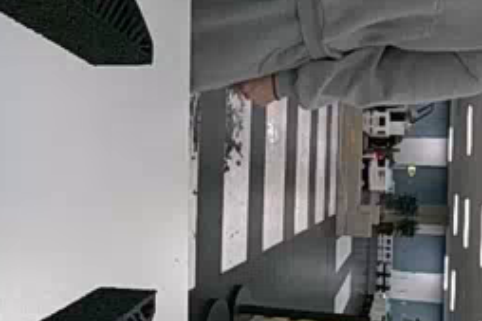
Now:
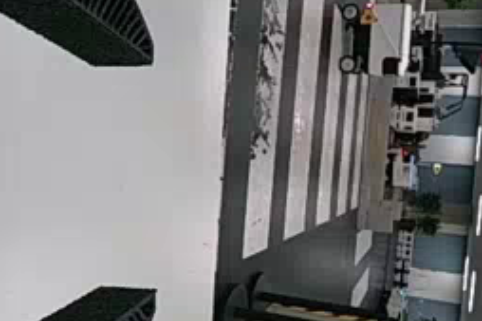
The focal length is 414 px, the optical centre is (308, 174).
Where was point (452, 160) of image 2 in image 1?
[426, 162]
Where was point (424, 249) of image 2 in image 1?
[403, 252]
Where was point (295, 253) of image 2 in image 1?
[275, 263]
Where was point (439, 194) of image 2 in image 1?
[415, 196]
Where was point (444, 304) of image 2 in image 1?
[427, 305]
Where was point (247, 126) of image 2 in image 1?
[220, 138]
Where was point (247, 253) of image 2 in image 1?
[226, 266]
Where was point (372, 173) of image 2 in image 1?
[349, 180]
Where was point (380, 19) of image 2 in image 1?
hidden
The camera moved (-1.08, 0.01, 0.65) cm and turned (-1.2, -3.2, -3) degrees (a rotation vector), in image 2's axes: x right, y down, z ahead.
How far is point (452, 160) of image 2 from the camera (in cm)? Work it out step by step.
In image 1: (426, 162)
Lens distortion: small
Corrected for the turn = (426, 162) rotated by (1.2, 3.2, 3) degrees = (452, 160)
Shift in x = 452 - 452 = 0 px, too small to triangulate
Estimated depth ≈ 1349.5 cm
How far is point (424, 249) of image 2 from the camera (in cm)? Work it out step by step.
In image 1: (403, 252)
Lens distortion: small
Corrected for the turn = (403, 252) rotated by (1.2, 3.2, 3) degrees = (423, 250)
Shift in x = 423 - 424 = -1 px, too small to triangulate
Estimated depth ≈ 1415.7 cm
